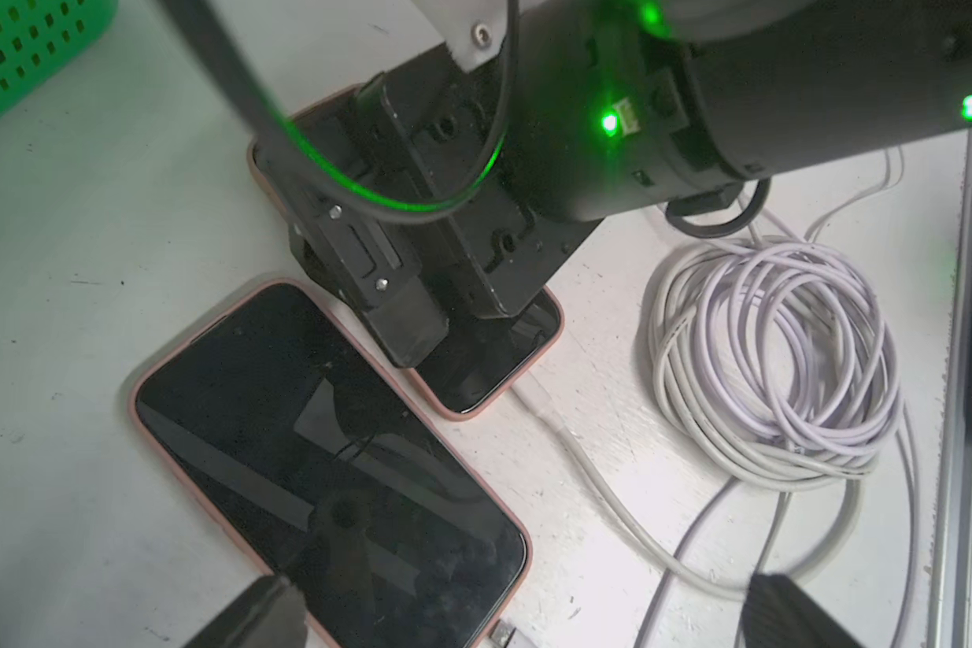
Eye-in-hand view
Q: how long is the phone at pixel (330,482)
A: 5.8 inches.
